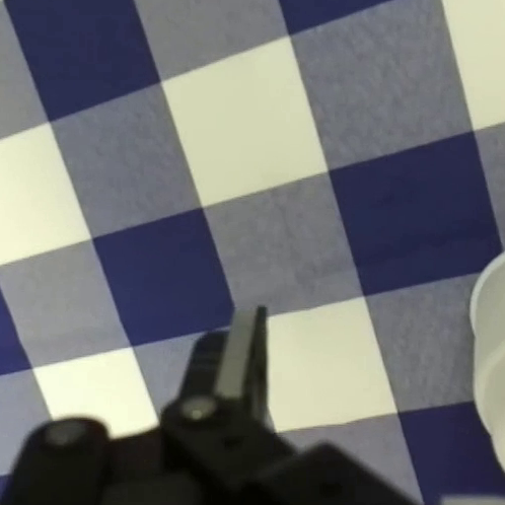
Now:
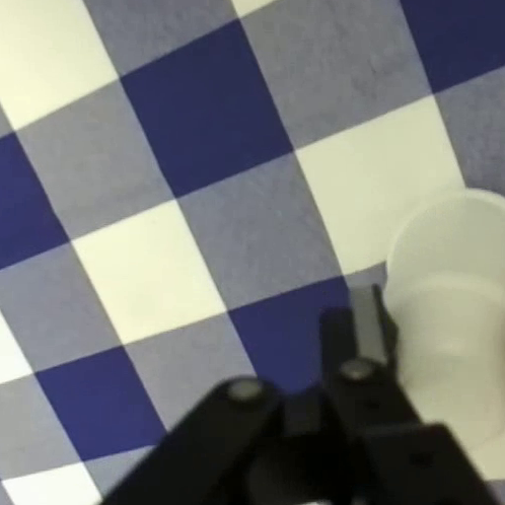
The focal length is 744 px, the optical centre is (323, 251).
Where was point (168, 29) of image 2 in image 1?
[140, 207]
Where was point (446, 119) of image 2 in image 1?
[374, 318]
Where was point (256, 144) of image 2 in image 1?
[207, 312]
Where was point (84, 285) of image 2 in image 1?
[41, 408]
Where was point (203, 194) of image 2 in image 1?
[156, 346]
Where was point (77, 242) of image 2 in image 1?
[38, 370]
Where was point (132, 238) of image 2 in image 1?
[88, 374]
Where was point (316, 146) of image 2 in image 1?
hidden
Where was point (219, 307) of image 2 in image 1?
hidden
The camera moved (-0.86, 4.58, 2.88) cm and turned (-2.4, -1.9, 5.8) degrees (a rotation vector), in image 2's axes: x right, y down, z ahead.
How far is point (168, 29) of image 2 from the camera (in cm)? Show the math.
Same point in image 1: (140, 207)
Lens distortion: small
Corrected for the turn = (140, 207) rotated by (2.4, 1.9, -5.8) degrees = (160, 194)
Disparity in y = 194 - 29 = 165 px
Pixels from centre = 194 - 251 = -57 px
Depth = (focal length · move down - pixels from centre · move ahead) / disparity = (744 · 4.58 - (-57) · 2.88) / 165 = (3407.52 - (-164.16)) / 165 = 3571.68 / 165 = 21.6 cm
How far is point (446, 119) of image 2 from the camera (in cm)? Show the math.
Same point in image 1: (374, 318)
Lens distortion: small
Corrected for the turn = (374, 318) rotated by (2.4, 1.9, -5.8) degrees = (404, 280)
Disparity in y = 280 - 119 = 161 px
Pixels from centre = 280 - 251 = 29 px
Depth = (focal length · move down - pixels from centre · move ahead) / disparity = (744 · 4.58 - 29 · 2.88) / 161 = (3407.52 - 83.52) / 161 = 3324 / 161 = 20.6 cm
